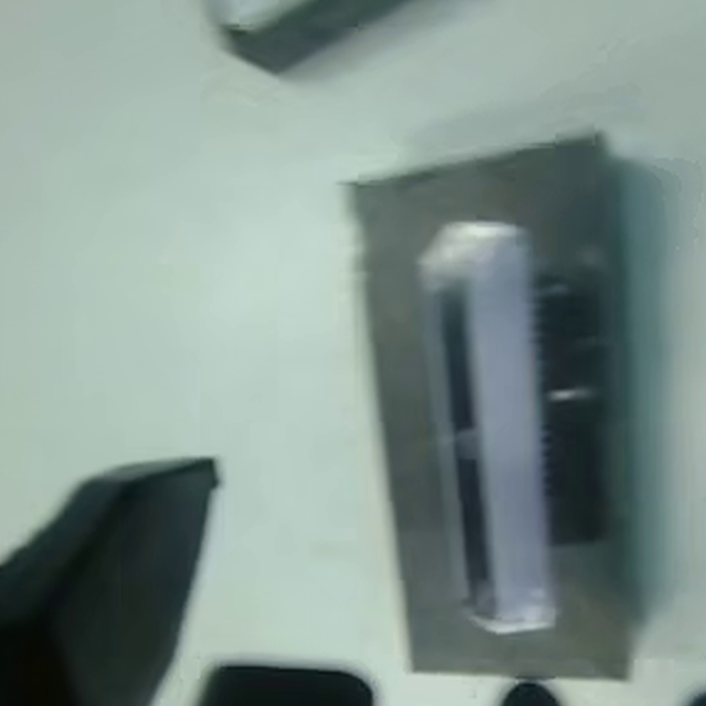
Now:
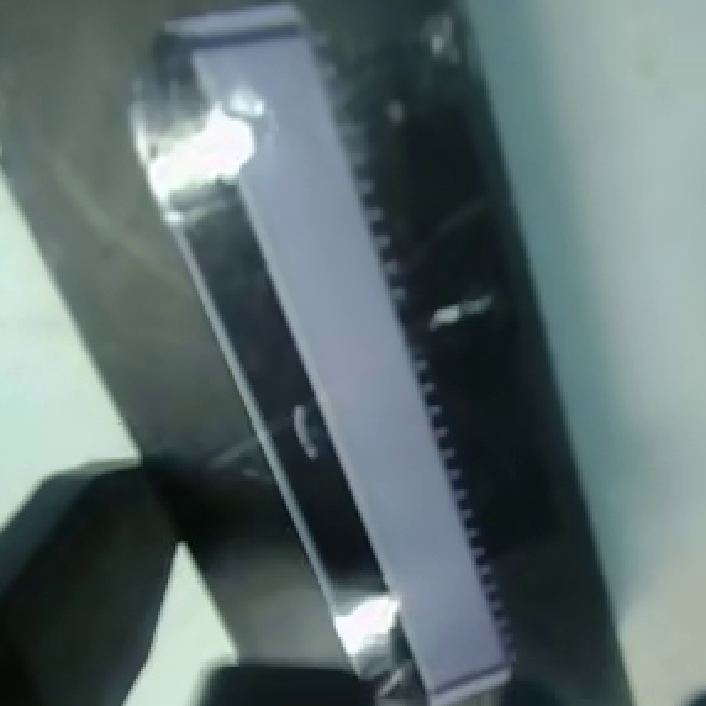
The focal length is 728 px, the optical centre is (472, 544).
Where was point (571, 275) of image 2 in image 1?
[649, 393]
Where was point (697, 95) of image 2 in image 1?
out of view
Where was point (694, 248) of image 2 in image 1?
out of view
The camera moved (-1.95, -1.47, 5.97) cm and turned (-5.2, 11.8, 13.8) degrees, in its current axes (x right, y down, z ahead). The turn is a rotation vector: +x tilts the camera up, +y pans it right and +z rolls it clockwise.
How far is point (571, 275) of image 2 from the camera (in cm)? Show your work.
Same point in image 1: (649, 393)
Lens distortion: small
Without the rotation = (649, 393) rotated by (5.2, -11.8, -13.8) degrees = (451, 307)
Shift in x = 451 - 571 = -120 px
Pixels from centre = 451 - 472 = -21 px
Depth = (focal length × move right - pixels from centre × move ahead) / shift = (728 × (-1.95) - (-21) × 5.97) / (-120) = (-1419.6 - (-125.37)) / (-120) = -1294.23 / (-120) = 10.8 cm
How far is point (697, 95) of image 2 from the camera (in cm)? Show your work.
Same point in image 1: out of view, so can't triangulate
Estimated depth ≈ 9.8 cm
